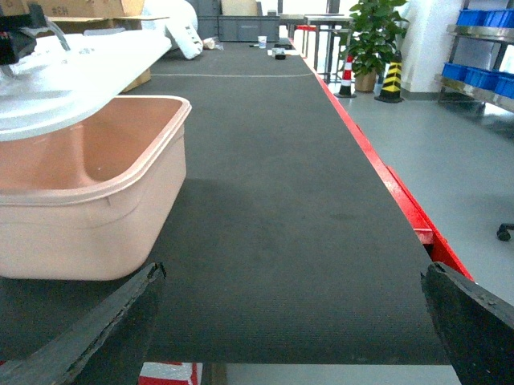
teleop check: sideways distance from claw to the box at column 88, row 225 in mm? Left 180 mm
How much more forward travel do the fingers need to be level with the box at column 88, row 225 in mm? 177 mm
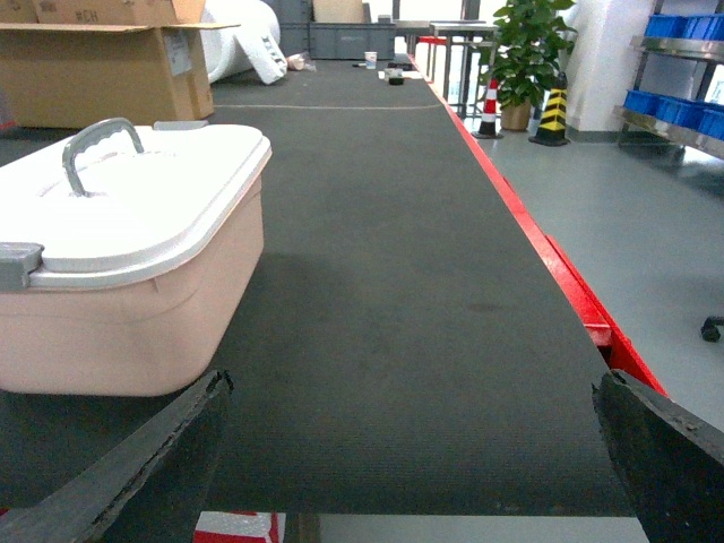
teleop check: sideways distance from claw to the box at column 125, row 327 in mm? Left 183 mm
How much more forward travel do the fingers need to be level with the box at column 125, row 327 in mm? 179 mm
